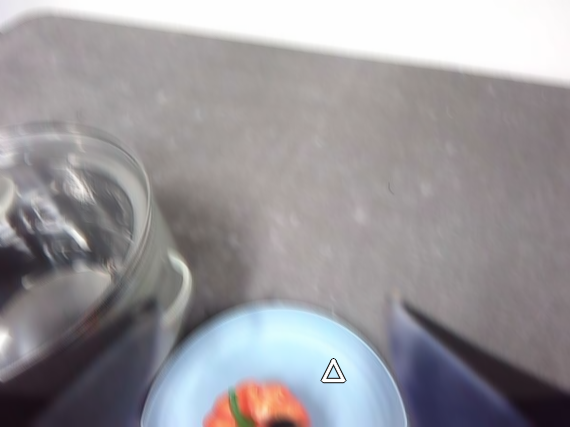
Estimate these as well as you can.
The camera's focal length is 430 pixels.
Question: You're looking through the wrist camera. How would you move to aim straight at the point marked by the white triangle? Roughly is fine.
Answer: 5 cm right / 17 cm down.

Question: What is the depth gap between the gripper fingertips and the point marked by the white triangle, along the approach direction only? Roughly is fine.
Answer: 18 cm.

